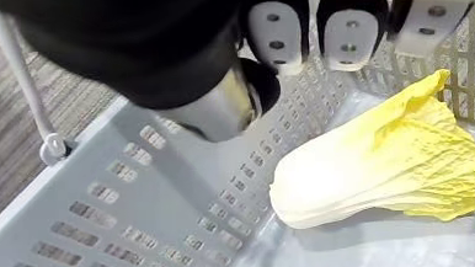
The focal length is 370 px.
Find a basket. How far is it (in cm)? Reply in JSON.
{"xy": [126, 255], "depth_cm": 24.9}
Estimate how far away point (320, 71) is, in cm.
33.6
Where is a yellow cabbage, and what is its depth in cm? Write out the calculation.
Pixel: (395, 171)
Endpoints: (297, 228), (470, 135)
Size in pixels = √((470 - 297)² + (228 - 135)²) = 196 px
Real size ≈ 15.6 cm
Distance from the camera = focal length × real size / size in pixels = 370 × 15.6 / 196 = 29.4 cm
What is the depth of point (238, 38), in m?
0.08
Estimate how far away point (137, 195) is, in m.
0.24
